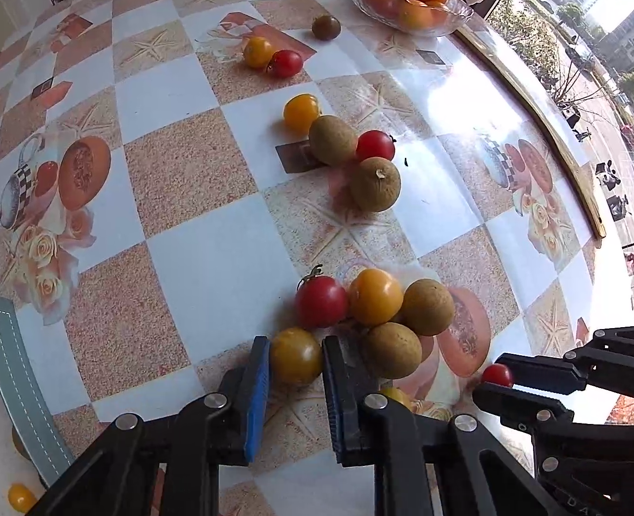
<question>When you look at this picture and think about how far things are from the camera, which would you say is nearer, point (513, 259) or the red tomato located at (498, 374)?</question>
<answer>The red tomato located at (498, 374)</answer>
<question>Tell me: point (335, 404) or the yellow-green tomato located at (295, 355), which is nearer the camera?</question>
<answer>Point (335, 404)</answer>
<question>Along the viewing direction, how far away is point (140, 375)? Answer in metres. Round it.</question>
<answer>0.11 m</answer>
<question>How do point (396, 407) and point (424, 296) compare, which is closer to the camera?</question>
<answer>Point (396, 407)</answer>
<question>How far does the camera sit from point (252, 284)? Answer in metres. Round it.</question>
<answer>0.14 m</answer>
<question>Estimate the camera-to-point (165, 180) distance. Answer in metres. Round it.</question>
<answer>0.14 m</answer>
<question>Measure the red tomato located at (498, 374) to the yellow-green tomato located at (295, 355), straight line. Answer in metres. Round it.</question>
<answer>0.11 m</answer>
